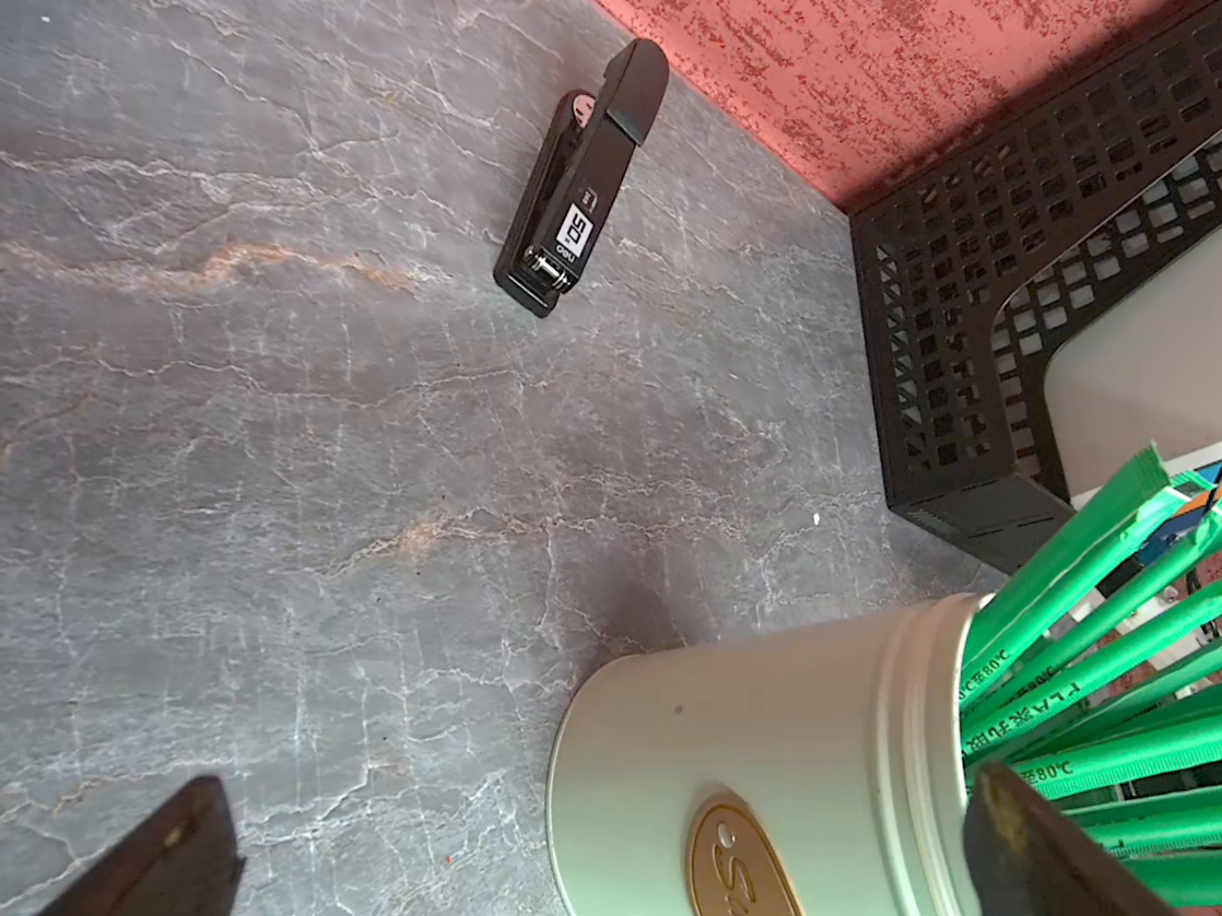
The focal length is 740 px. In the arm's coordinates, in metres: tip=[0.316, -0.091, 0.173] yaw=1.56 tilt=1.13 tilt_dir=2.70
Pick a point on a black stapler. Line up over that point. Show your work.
Black stapler: at (596, 128)
Where the gripper would land: (209, 818)
Gap right in the picture ≈ 0.097 m
Gap up in the picture ≈ 0.271 m
Picture right, in the arm's axes = (cos(yaw), sin(yaw)) = (cos(1.56), sin(1.56)) = (0.011, 1.000)
Picture up, in the arm's axes = (-sin(yaw), cos(yaw)) = (-1.000, 0.011)
Move = gap right · picture right + gap up · picture up = 0.097 · (0.011, 1.000) + 0.271 · (-1.000, 0.011) = (-0.270, 0.100) m
Goal = tip + move = (0.316, -0.091) + (-0.270, 0.100) = (0.046, 0.009) m
Distance to move = √((-0.270)² + 0.100²) = 0.288 m
Lined up to begin with (within 0.02 m)? 0.288 ≥ 0.02, so no
